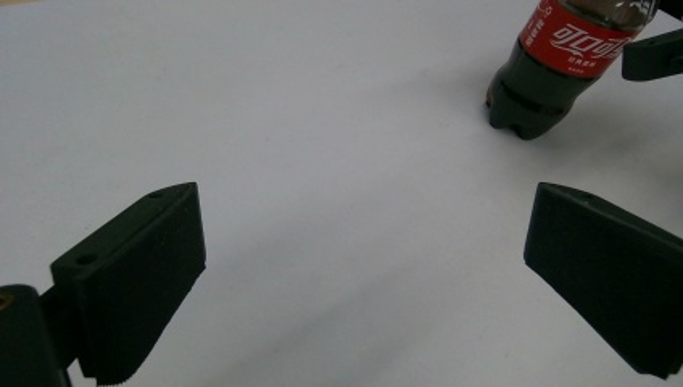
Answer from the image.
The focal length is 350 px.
Q1. Which one is farther, camera-wise: pixel (472, 92) or the bottle at (556, 68)? Answer in a sentence.
A1. For pixel (472, 92) versus the bottle at (556, 68), the deeper object is pixel (472, 92).

Q2. Could you estimate how far pixel (493, 181) is from the camera? Answer in a sentence.
A2. From the look of it, pixel (493, 181) is 26.0 cm from the camera.

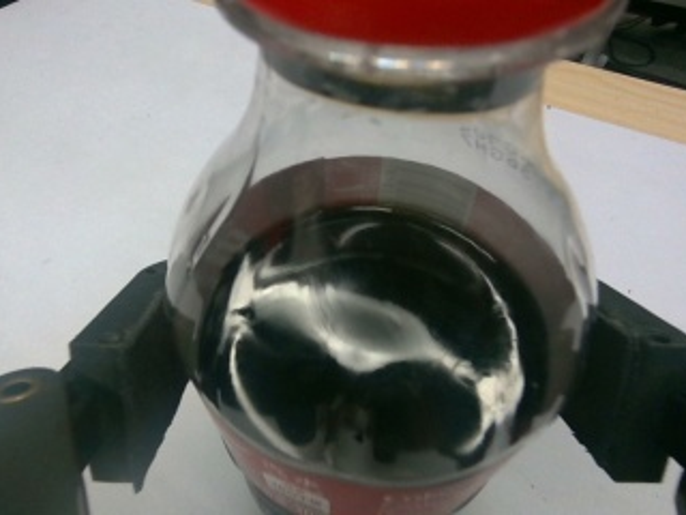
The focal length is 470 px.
Q3. Which one is farther, camera-wise: pixel (86, 164) or the bottle at (374, 322)? Answer in a sentence.
A3. For pixel (86, 164) versus the bottle at (374, 322), the deeper object is pixel (86, 164).

Q4. Could you estimate how far pixel (155, 372) is from the camera? Answer in a sentence.
A4. From the look of it, pixel (155, 372) is 7.3 cm from the camera.

